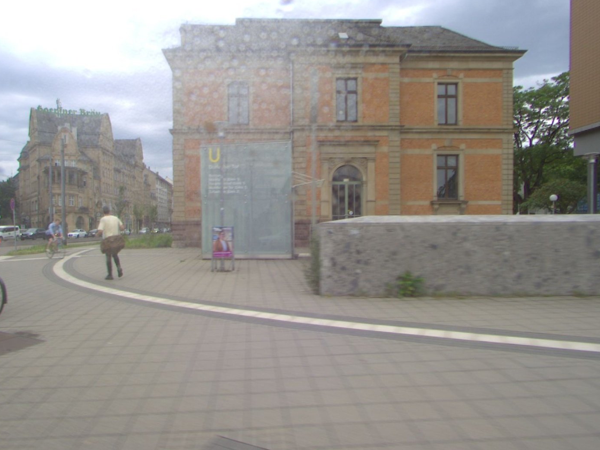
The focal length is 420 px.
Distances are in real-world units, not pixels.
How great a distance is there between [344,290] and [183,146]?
18611 millimetres

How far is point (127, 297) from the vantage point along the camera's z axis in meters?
7.85

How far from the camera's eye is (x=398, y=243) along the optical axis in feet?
26.0

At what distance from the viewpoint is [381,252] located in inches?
313

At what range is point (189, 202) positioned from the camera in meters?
24.1

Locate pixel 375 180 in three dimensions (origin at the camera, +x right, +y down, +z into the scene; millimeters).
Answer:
(4163, -2408, 24564)

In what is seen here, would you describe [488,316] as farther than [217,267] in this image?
No

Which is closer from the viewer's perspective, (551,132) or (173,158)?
(173,158)

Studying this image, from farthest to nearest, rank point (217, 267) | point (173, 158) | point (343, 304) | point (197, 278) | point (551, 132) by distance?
point (551, 132) > point (173, 158) > point (217, 267) > point (197, 278) > point (343, 304)

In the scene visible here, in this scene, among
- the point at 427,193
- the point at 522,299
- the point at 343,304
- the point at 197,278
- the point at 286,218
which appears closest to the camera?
the point at 343,304

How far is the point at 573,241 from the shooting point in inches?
311

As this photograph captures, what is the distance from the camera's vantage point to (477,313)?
656cm

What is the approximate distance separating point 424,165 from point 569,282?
1860 cm

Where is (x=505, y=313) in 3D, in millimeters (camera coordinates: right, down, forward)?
(3023, 1264, 6597)

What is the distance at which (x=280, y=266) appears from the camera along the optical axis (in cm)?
1336

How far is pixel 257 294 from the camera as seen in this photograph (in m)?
8.14

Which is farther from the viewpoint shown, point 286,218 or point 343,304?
point 286,218

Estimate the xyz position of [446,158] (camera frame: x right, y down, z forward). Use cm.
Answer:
(855, -376, 2617)

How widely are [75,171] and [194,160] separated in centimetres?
6278

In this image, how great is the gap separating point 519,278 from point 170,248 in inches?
757

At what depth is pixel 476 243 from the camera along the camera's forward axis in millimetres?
7913

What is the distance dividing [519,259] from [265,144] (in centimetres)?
989

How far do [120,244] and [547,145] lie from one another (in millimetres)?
53601
